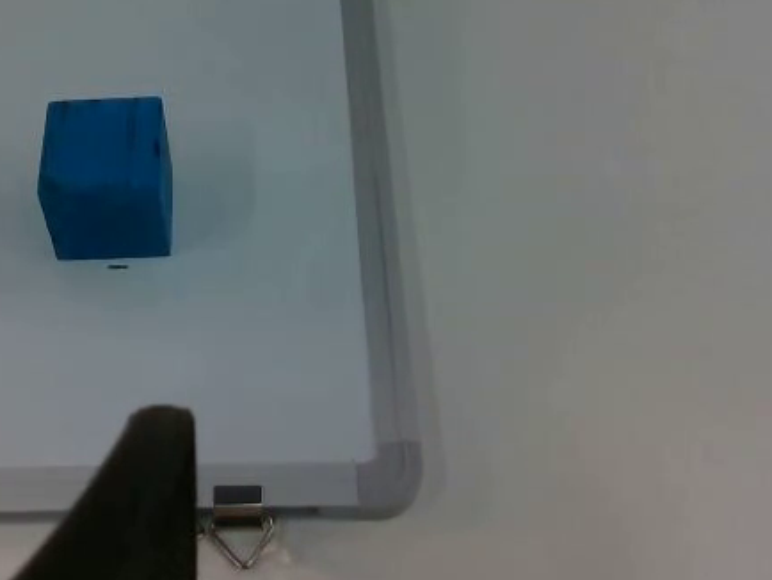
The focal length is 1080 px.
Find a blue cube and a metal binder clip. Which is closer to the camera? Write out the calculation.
Blue cube: at (107, 168), depth ≈ 42.7 cm
Metal binder clip: at (237, 506), depth ≈ 38.8 cm
Depths: 38.8 < 42.7
Closer to the camera: metal binder clip
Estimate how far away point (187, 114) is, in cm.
51.6
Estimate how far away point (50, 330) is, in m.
0.443
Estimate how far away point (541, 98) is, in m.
0.515
